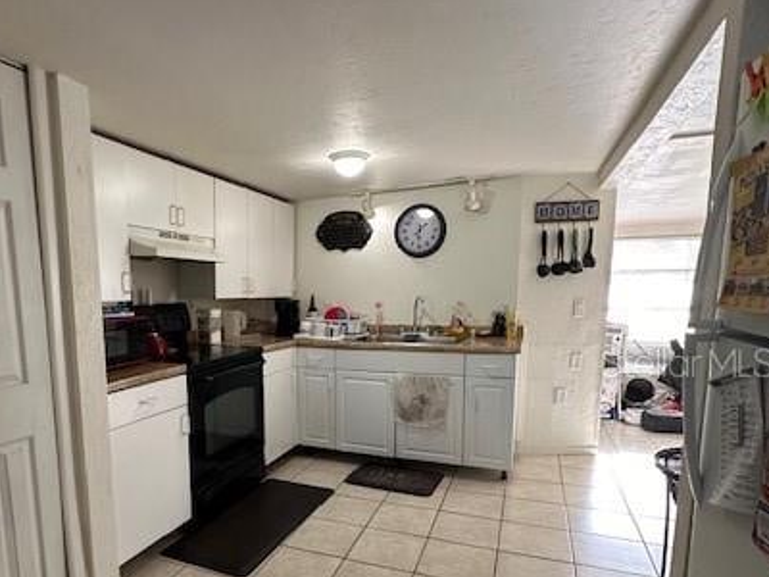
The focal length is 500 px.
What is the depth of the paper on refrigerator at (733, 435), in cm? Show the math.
Edge pixels: (739, 373), (733, 512)
Physical size ≈ 27.3 cm
Size in pixels = √((739 − 733)² + (512 − 373)²) = 139 px
Depth = focal length × physical size / size in pixels = 500 × 27.3 / 139 = 98.2 cm
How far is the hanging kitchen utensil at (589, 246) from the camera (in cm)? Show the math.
Edge pixels: (589, 225), (592, 268)
Physical size ≈ 29.5 cm
Size in pixels = √((592 − 589)² + (268 − 225)²) = 43 px
Depth = focal length × physical size / size in pixels = 500 × 29.5 / 43 = 343.0 cm
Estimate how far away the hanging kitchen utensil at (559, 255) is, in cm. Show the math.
Edge pixels: (559, 227), (559, 276)
Physical size ≈ 34.2 cm
Size in pixels = 276 − 227 = 49 px
Depth = focal length × physical size / size in pixels = 500 × 34.2 / 49 = 349.0 cm
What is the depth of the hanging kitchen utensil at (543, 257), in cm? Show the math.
Edge pixels: (543, 227), (543, 279)
Physical size ≈ 36.0 cm
Size in pixels = 279 − 227 = 52 px
Depth = focal length × physical size / size in pixels = 500 × 36.0 / 52 = 346.2 cm
